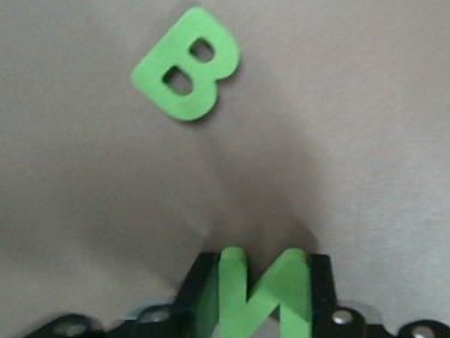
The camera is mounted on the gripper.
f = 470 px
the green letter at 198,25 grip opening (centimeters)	3.1
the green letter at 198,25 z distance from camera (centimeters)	13.8
